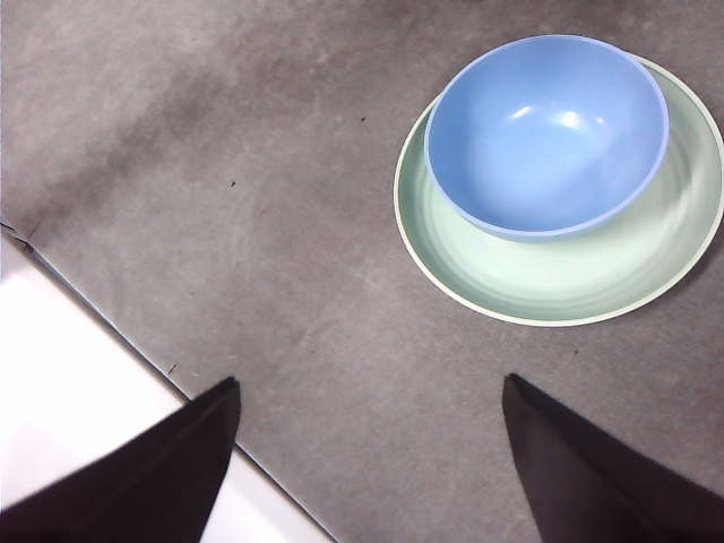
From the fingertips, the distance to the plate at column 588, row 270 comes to 245 mm.
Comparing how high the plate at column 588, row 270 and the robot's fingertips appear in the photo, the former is higher.
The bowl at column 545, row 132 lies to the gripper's right.
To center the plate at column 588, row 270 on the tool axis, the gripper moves 137 mm right and 46 mm down.
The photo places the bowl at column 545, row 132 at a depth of 366 mm.
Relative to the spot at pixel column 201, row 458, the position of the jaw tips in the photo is higher.
